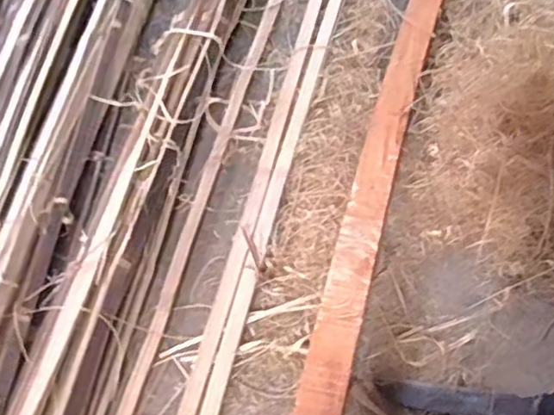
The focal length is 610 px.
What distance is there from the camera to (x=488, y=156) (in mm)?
718

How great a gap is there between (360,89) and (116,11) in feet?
1.276

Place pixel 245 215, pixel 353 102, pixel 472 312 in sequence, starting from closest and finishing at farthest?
pixel 472 312
pixel 245 215
pixel 353 102

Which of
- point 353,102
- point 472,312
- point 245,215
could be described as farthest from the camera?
point 353,102

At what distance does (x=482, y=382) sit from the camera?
667 millimetres

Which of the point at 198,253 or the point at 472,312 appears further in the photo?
the point at 198,253

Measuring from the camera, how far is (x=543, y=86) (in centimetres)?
72.1

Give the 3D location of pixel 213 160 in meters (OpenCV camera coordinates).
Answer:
(-0.086, -0.065, 0.879)

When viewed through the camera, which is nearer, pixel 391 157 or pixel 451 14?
pixel 391 157

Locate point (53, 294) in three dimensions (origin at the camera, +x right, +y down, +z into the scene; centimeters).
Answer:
(-26.6, 10.7, 78.4)

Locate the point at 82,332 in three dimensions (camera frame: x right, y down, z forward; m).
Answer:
(-0.216, 0.142, 0.722)

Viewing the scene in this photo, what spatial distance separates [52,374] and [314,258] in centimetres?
32.3

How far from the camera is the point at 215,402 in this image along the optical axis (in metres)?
0.715

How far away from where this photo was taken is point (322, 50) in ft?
3.075

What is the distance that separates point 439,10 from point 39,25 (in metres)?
0.616

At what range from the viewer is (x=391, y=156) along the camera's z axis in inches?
30.58

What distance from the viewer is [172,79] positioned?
2.961 feet

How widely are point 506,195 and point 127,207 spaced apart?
1.569ft

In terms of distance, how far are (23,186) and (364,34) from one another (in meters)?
0.525

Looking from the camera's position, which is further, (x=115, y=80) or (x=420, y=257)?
(x=115, y=80)

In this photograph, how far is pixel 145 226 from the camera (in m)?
0.798

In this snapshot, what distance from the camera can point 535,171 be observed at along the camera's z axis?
0.760 m

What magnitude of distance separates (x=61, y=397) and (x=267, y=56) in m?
0.555
